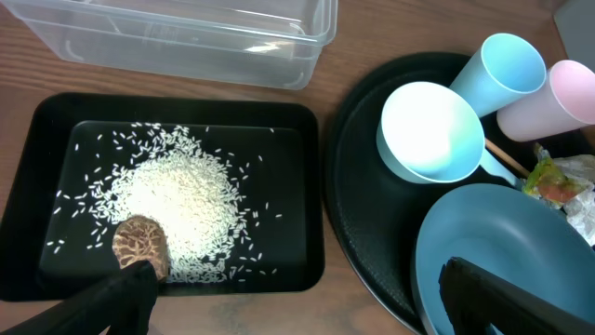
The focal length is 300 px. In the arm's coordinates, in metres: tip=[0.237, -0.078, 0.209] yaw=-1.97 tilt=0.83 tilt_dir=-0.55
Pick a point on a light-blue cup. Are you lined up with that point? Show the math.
Light-blue cup: at (513, 60)
Where the gripper would land if lowered vertically: (262, 278)
Gap right in the picture ≈ 0.272 m
Gap up in the picture ≈ 0.237 m
Picture right, in the arm's axes = (cos(yaw), sin(yaw)) = (cos(-1.97), sin(-1.97)) = (-0.389, -0.921)
Picture up, in the arm's axes = (-sin(yaw), cos(yaw)) = (0.921, -0.389)
Move = gap right * picture right + gap up * picture up = 0.272 * (-0.389, -0.921) + 0.237 * (0.921, -0.389) = (0.112, -0.343) m
New position = tip + move = (0.237, -0.078) + (0.112, -0.343) = (0.349, -0.421) m
Distance to move = sqrt(0.112^2 + (-0.343)^2) = 0.361 m
Lined up (within 0.02 m)? 0.361 >= 0.02, so no
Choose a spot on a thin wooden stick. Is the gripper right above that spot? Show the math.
Thin wooden stick: at (493, 147)
Where the gripper would land if lowered vertically: (262, 278)
Gap right in the picture ≈ 0.279 m
Gap up in the picture ≈ 0.156 m
Picture right, in the arm's axes = (cos(yaw), sin(yaw)) = (cos(-1.97), sin(-1.97)) = (-0.389, -0.921)
Picture up, in the arm's axes = (-sin(yaw), cos(yaw)) = (0.921, -0.389)
Move = gap right * picture right + gap up * picture up = 0.279 * (-0.389, -0.921) + 0.156 * (0.921, -0.389) = (0.035, -0.318) m
New position = tip + move = (0.237, -0.078) + (0.035, -0.318) = (0.272, -0.396) m
Distance to move = sqrt(0.035^2 + (-0.318)^2) = 0.320 m
Lined up (within 0.02 m)? 0.320 >= 0.02, so no
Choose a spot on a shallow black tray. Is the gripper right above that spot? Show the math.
Shallow black tray: at (75, 116)
Where the gripper would land if lowered vertically: (262, 278)
Gap right in the picture ≈ -0.202 m
Gap up in the picture ≈ 0.156 m
Picture right, in the arm's axes = (cos(yaw), sin(yaw)) = (cos(-1.97), sin(-1.97)) = (-0.389, -0.921)
Picture up, in the arm's axes = (-sin(yaw), cos(yaw)) = (0.921, -0.389)
Move = gap right * picture right + gap up * picture up = -0.202 * (-0.389, -0.921) + 0.156 * (0.921, -0.389) = (0.222, 0.125) m
New position = tip + move = (0.237, -0.078) + (0.222, 0.125) = (0.459, 0.047) m
Distance to move = sqrt(0.222^2 + 0.125^2) = 0.255 m
Lined up (within 0.02 m)? 0.255 >= 0.02, so no
